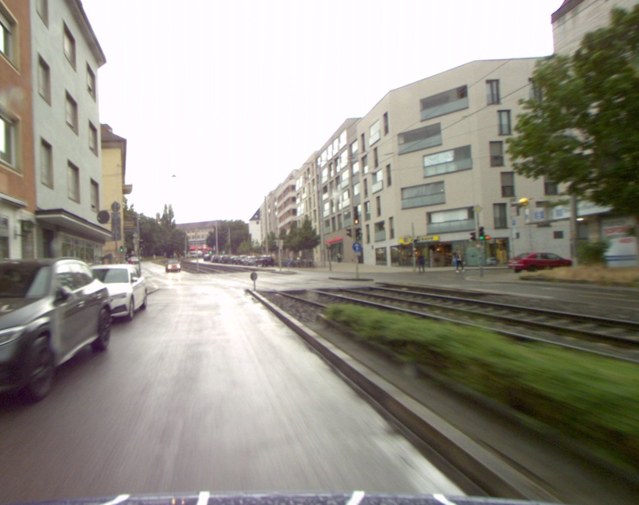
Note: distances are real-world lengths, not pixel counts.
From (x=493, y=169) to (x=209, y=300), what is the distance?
121ft

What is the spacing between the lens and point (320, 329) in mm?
9177

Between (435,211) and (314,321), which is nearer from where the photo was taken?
(314,321)

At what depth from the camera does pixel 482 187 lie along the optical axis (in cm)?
4695

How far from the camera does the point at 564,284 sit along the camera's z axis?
22598 mm

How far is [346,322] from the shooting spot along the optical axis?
25.9 ft

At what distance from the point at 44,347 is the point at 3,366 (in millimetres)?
809

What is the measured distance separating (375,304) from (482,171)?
113ft

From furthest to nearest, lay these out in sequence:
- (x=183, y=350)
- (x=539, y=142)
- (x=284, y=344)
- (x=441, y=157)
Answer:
(x=441, y=157), (x=539, y=142), (x=284, y=344), (x=183, y=350)

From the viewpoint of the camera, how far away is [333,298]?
723 inches

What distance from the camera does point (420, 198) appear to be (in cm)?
5034

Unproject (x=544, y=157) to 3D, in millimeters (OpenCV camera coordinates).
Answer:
(8439, -3711, 20985)

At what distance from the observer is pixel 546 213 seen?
3066 centimetres

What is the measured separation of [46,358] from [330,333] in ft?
16.5

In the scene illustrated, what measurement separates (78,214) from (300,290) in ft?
35.5

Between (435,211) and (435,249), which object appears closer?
(435,211)

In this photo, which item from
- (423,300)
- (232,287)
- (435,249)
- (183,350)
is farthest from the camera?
(435,249)

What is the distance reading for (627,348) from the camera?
8.98m

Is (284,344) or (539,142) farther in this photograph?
(539,142)

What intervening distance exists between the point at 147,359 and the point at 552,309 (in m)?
11.1

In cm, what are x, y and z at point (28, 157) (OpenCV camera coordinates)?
(-956, -319, 1332)

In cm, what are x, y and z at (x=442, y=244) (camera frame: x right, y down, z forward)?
(1367, -84, 6006)

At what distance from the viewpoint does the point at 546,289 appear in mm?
20885
